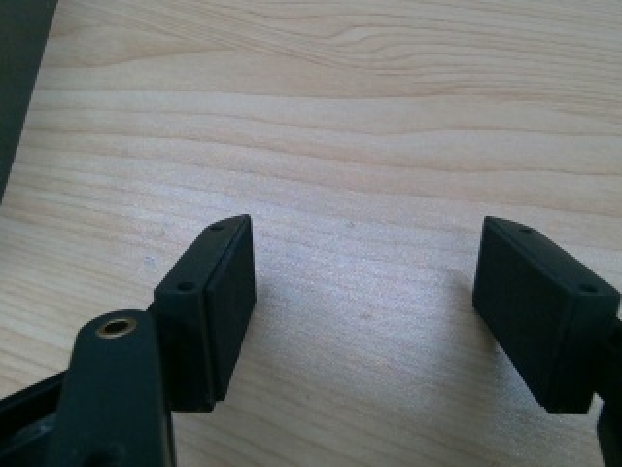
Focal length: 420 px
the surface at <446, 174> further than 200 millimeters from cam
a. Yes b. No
b
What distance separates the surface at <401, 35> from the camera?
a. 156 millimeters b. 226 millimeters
a
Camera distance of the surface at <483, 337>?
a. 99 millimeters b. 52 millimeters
a
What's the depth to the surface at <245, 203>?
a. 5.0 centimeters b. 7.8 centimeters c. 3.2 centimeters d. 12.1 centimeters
d
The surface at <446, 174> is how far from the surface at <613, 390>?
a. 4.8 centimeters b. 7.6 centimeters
b
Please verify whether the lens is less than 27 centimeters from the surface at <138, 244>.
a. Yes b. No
a
